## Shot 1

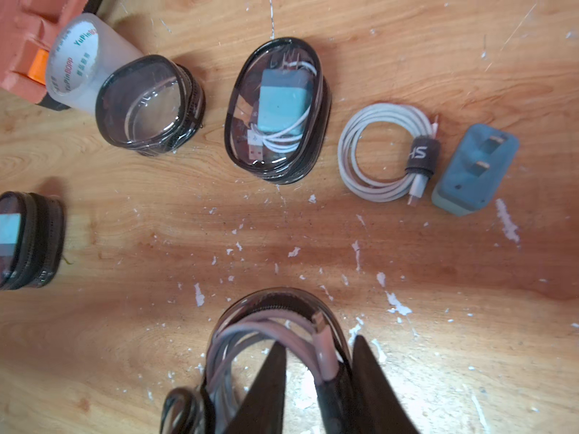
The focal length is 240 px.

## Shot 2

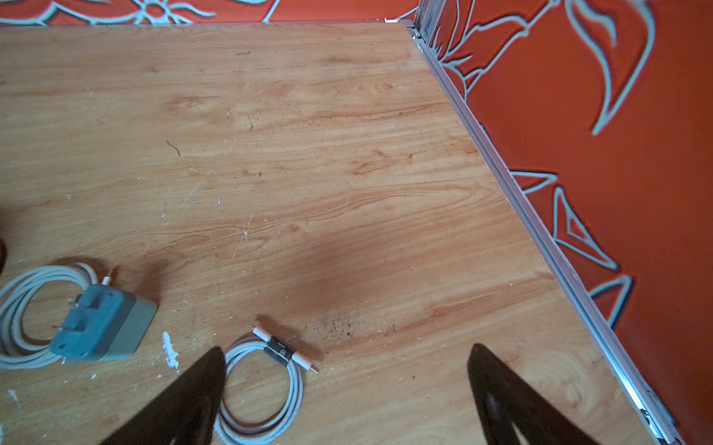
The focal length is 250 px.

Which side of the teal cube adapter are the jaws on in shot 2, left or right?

Right

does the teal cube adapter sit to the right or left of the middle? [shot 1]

Right

